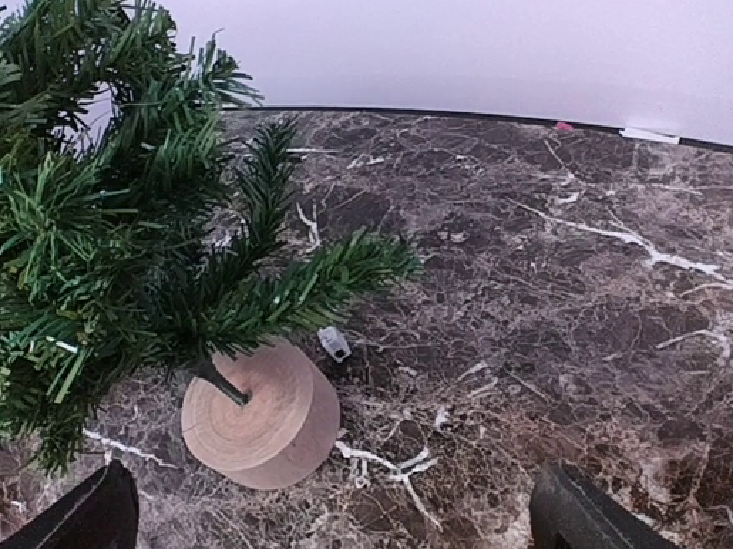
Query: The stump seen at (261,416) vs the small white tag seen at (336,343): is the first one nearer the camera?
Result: Yes.
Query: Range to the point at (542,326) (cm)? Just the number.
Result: 34.2
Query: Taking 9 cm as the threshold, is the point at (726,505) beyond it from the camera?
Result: Yes.
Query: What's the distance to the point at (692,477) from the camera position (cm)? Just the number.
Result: 23.7
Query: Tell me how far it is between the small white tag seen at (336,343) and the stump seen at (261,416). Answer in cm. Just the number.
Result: 8.4
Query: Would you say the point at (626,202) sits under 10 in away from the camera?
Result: No.
